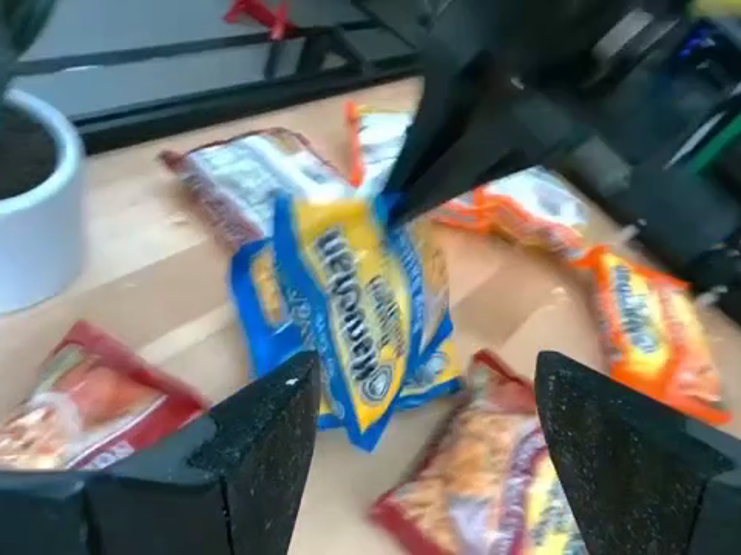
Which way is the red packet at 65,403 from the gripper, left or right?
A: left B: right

A

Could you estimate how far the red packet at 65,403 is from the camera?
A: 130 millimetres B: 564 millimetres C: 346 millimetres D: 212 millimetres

D

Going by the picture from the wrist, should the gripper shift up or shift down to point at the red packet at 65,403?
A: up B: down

B

